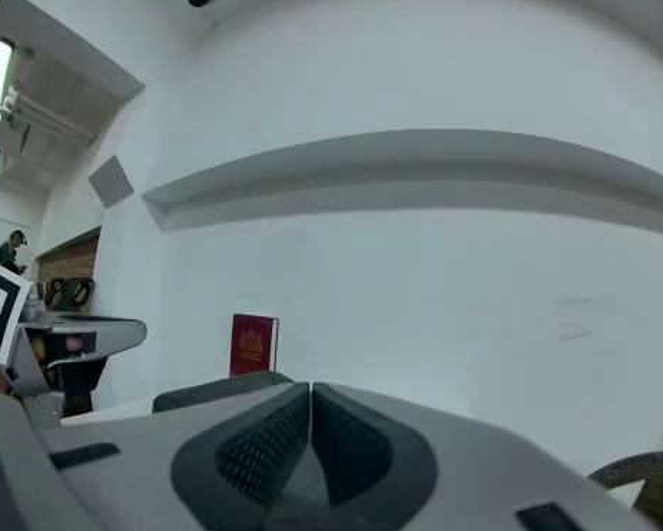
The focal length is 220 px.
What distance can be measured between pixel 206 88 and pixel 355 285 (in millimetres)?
1162

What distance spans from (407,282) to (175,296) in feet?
3.05

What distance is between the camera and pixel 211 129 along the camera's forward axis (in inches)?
27.63

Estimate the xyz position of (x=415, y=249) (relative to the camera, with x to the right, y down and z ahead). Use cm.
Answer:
(24.2, -4.5, 60.5)

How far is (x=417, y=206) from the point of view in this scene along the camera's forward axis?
62.2 centimetres

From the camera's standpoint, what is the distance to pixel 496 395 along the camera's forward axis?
1.567 feet

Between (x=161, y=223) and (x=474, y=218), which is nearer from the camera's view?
(x=474, y=218)

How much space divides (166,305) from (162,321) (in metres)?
0.08

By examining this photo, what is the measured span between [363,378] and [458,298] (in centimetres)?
35.0

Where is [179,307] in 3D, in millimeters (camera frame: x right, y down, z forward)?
(-653, 178, 792)

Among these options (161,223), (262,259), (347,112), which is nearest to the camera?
(347,112)

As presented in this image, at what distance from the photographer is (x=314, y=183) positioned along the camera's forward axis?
2.362ft

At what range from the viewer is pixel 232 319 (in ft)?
2.17

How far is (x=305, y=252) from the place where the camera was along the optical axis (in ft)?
2.25

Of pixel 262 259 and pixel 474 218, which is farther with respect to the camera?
pixel 262 259

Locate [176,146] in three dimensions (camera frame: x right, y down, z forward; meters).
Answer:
(-0.669, -0.537, 0.750)

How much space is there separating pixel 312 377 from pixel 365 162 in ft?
2.27

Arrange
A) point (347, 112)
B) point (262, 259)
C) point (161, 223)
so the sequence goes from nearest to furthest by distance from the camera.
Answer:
point (347, 112)
point (262, 259)
point (161, 223)

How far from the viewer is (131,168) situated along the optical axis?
72.0 centimetres

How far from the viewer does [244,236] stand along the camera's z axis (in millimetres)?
757

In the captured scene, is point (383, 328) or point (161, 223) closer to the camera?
point (383, 328)

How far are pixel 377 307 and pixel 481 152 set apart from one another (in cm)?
55.8

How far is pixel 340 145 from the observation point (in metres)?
0.58
